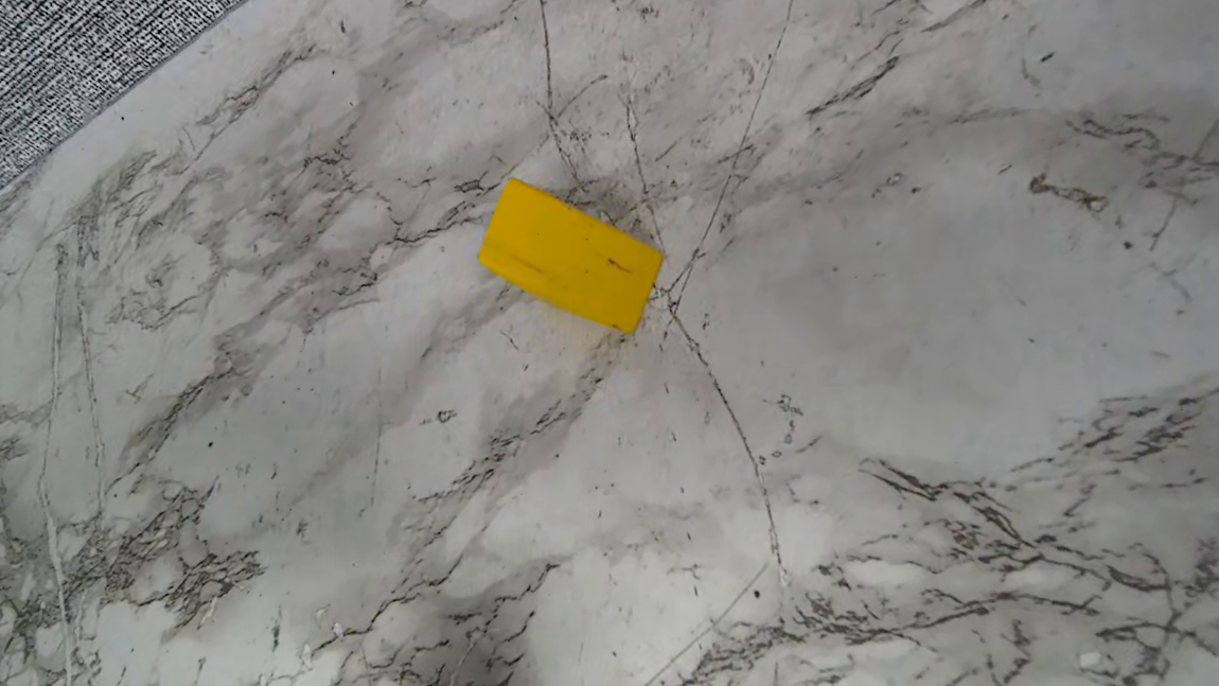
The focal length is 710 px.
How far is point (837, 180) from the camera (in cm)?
22.2
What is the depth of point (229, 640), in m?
0.309
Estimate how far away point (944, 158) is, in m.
0.208
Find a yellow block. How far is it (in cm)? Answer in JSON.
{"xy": [555, 251], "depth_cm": 23.7}
